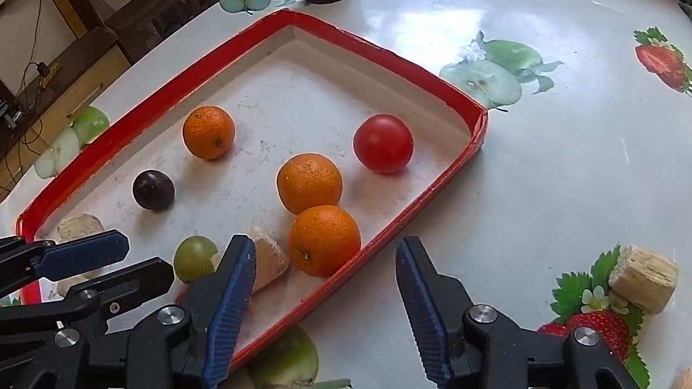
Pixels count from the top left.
Seen from behind a backlit sign showing this photo, does the red tomato near x=383, y=143 appear to the left or right of the dark plum?
=> Left.
Which way must the camera pan, left or right, for the dark plum to arrive at the middle of the frame?
=> Left.
Poking the green fruit near x=195, y=257 so it moves toward the image's vertical centre line: left or right side?
=> Left.
If I want to set a napkin beside the red tomato near x=383, y=143 on the side facing the green fruit near x=195, y=257, which side of the red tomato near x=383, y=143 is that in the image, right or left?
=> Left.
